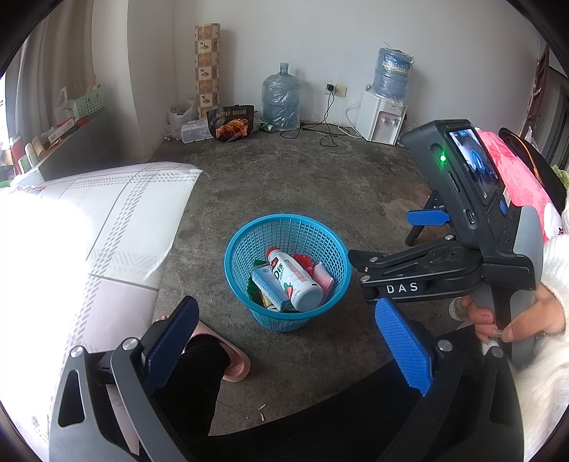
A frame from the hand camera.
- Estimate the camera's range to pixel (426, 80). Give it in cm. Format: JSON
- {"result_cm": 117.0}
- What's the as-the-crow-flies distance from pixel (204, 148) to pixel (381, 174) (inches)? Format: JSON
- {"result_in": 42.1}
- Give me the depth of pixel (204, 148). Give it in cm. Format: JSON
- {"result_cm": 119.5}
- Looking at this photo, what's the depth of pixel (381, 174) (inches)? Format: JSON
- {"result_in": 45.2}
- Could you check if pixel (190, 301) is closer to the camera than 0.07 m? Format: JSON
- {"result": false}
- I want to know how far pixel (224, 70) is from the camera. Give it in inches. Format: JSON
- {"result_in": 47.5}
